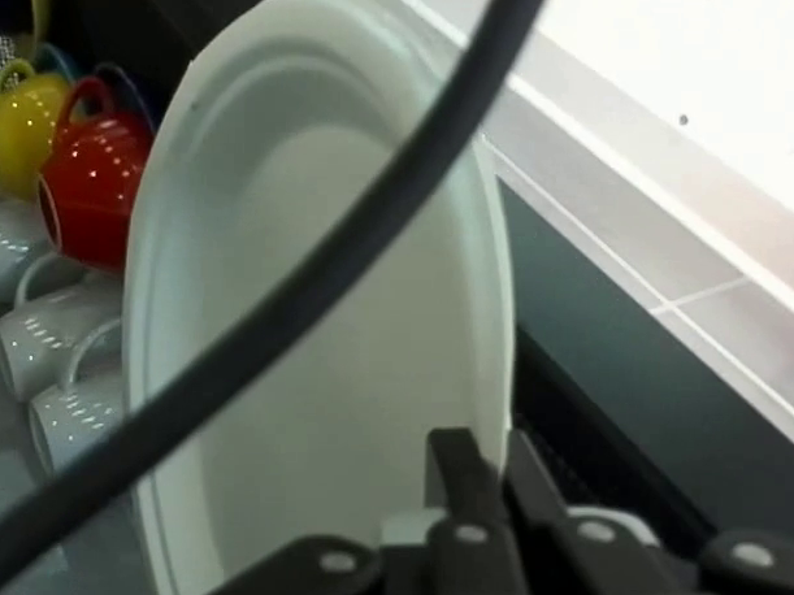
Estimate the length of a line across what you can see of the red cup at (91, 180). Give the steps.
Real size ~ 10.7 cm
Opposite edges: (73, 257), (118, 67)
Size in pixels = sqrt((118 - 73)**2 + (257 - 67)**2) = 195 px
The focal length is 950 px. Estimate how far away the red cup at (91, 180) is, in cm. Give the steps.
Distance from the camera = focal length * real size / size in pixels = 950 * 10.7 / 195 = 52.1 cm
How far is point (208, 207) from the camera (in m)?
0.25
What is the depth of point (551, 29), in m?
1.17
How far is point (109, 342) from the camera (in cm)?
59.5
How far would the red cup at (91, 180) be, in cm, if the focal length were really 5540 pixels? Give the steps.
Distance from the camera = focal length * real size / size in pixels = 5540 * 10.7 / 195 = 304.0 cm
